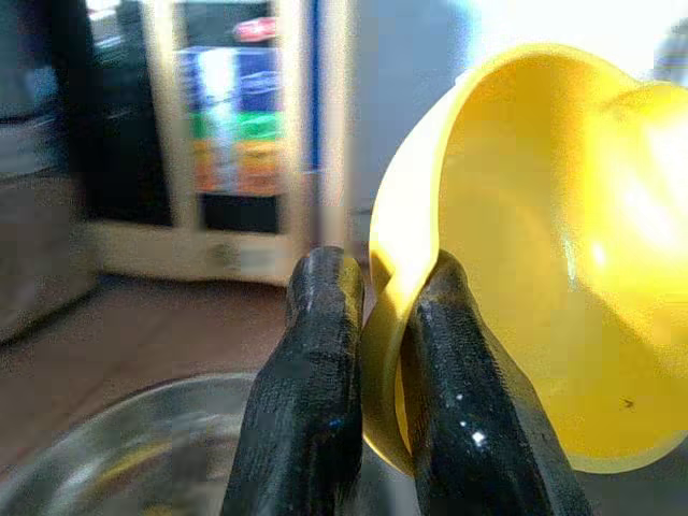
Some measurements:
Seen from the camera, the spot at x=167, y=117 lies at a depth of 30.9 centimeters.
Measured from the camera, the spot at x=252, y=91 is 29.9 centimeters away.
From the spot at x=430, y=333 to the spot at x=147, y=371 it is 26.5 centimeters.
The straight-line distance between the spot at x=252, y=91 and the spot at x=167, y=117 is 6.6 centimeters.
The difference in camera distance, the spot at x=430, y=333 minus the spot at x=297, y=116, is -23.4 centimeters.
